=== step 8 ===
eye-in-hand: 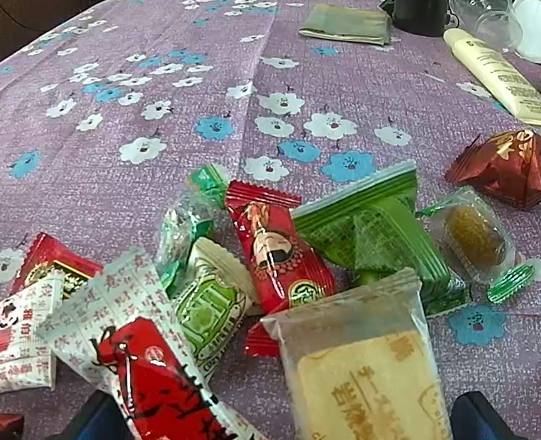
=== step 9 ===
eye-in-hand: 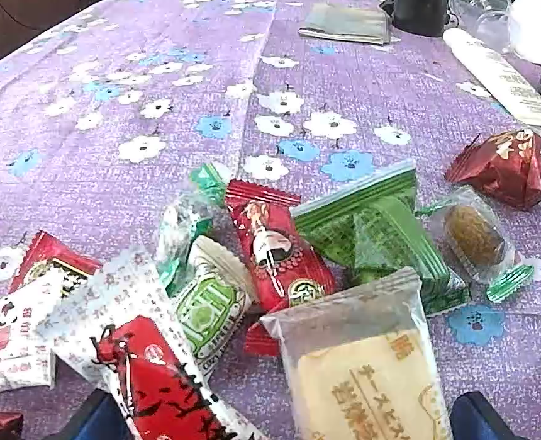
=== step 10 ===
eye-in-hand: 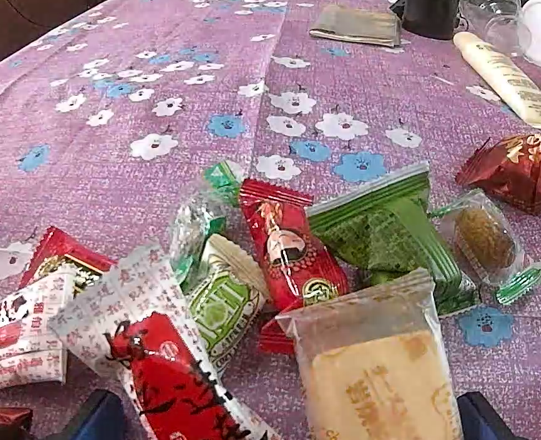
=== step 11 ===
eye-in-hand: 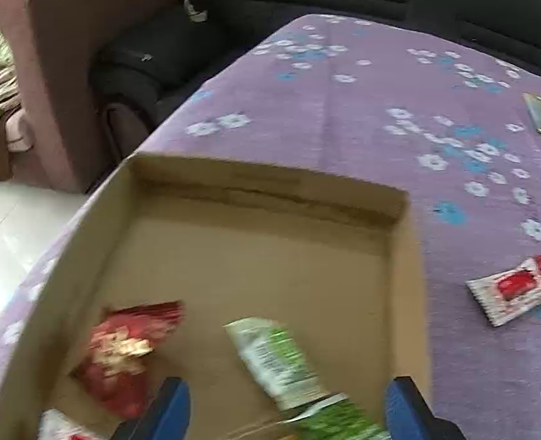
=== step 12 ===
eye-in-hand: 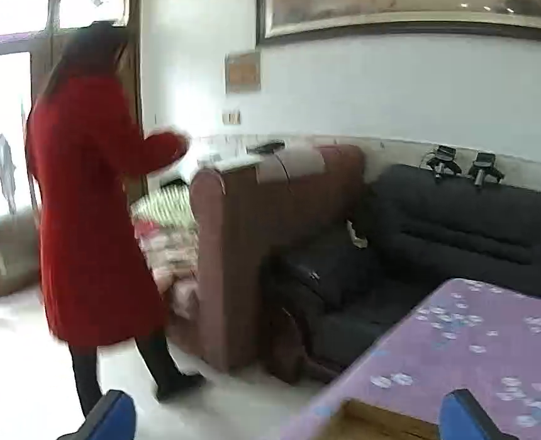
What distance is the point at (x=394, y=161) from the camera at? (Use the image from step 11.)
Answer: 34.2 centimeters
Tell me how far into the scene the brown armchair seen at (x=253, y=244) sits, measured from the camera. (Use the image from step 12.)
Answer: 149.9 centimeters
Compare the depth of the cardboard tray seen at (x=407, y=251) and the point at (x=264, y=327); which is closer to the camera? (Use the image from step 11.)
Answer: The point at (x=264, y=327)
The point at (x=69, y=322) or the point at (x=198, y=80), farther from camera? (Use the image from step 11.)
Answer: The point at (x=198, y=80)
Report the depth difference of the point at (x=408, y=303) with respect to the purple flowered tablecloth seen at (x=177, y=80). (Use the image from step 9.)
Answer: -16.6 centimeters
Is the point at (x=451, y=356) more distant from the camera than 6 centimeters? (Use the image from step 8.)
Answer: Yes
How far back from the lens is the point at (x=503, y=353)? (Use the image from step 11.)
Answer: 21.1 centimeters
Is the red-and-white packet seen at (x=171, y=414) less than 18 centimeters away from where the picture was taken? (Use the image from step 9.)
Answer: Yes
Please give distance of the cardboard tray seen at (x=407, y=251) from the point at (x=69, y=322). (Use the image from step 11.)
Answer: 21.8 centimeters
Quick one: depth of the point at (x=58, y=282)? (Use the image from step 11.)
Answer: 20.3 centimeters
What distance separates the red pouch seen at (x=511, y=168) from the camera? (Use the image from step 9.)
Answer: 15.7 centimeters
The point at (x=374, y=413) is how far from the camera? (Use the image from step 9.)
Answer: 8.0 centimeters
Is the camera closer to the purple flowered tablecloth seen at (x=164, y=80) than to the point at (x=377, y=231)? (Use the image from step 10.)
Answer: No
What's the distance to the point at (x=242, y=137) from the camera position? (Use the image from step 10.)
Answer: 20.3 centimeters
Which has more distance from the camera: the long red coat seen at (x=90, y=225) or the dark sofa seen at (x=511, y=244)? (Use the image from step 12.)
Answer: The dark sofa
